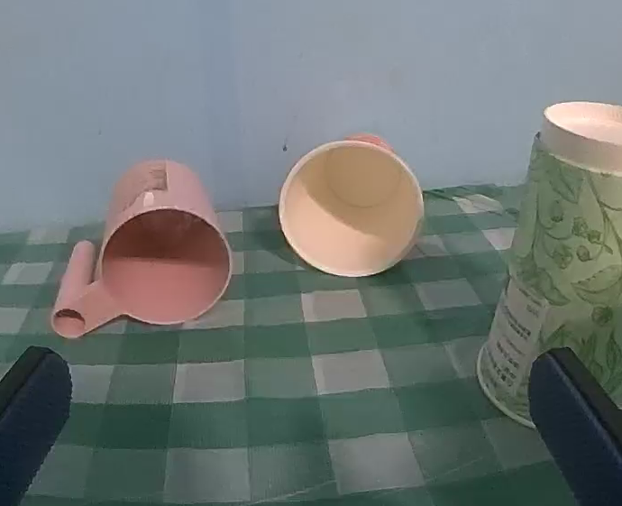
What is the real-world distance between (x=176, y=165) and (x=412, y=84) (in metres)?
0.199

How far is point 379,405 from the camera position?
0.253 m

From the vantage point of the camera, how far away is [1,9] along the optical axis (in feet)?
1.103

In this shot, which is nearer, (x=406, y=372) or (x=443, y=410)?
(x=443, y=410)

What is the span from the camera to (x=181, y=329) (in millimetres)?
308

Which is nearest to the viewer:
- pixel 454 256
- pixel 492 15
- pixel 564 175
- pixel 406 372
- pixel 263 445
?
pixel 564 175

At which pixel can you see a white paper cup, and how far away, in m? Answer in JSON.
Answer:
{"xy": [351, 208], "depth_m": 0.382}

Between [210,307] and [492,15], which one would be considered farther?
[492,15]

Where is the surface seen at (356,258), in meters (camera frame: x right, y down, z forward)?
(0.030, 0.004, 0.361)

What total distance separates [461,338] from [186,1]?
0.294 m

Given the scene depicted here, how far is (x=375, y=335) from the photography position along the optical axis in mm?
300

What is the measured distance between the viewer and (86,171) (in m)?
0.410

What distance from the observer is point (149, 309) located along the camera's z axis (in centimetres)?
31.6

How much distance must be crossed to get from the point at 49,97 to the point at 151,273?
0.543 ft

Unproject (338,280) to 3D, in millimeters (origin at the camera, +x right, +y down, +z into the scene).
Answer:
(17, 18, 350)

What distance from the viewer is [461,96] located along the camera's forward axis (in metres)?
0.435

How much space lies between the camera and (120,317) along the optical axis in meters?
0.319

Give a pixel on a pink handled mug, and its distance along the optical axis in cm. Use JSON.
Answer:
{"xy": [157, 253], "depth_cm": 36.5}

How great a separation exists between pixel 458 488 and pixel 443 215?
0.838 feet
